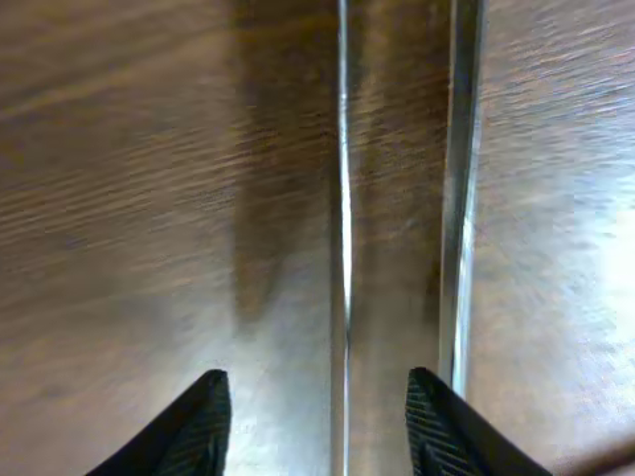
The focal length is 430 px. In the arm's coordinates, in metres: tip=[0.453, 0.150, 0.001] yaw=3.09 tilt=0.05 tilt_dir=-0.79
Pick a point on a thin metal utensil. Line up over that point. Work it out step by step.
Thin metal utensil: at (343, 198)
Where the gripper would land: (319, 360)
Error right in the image ≈ 0.004 m
Error up in the image ≈ 0.041 m
Image right, in the arm's axes = (cos(yaw), sin(yaw)) = (cos(3.09), sin(3.09)) = (-0.999, 0.052)
Image up, in the arm's axes = (-sin(yaw), cos(yaw)) = (-0.052, -0.999)
Move = error right × image right + error up × image up = 0.004 × (-0.999, 0.052) + 0.041 × (-0.052, -0.999) = (-0.006, -0.041) m
Goal = tip + move = (0.453, 0.150) + (-0.006, -0.041) = (0.447, 0.109) m
Distance to move = √((-0.006)² + (-0.041)²) = 0.041 m
Lined up before the move (within 0.02 m)? 0.041 ≥ 0.02, so no
